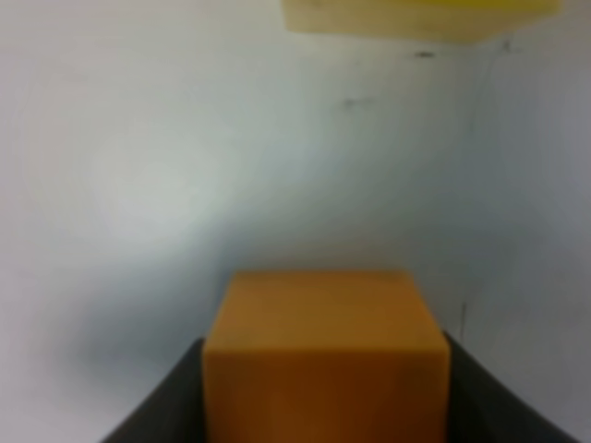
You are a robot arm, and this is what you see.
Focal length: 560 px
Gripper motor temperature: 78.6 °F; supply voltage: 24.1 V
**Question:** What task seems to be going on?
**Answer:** Picking up or stacking blocks

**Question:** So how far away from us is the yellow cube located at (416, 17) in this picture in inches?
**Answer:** It's roughly 4.7 in from the lens.

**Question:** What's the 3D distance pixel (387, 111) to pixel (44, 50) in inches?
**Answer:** The distance is about 2.9 in.

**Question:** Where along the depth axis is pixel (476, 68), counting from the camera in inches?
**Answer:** About 4.9 in.

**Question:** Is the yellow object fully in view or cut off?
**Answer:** Cut off at the top

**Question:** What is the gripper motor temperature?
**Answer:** The gripper motor temperature is 78.6 °F.

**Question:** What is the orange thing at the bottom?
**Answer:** It is an orange cube-shaped block.

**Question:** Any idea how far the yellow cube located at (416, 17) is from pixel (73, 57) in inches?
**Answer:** Looks like 2.9 in.

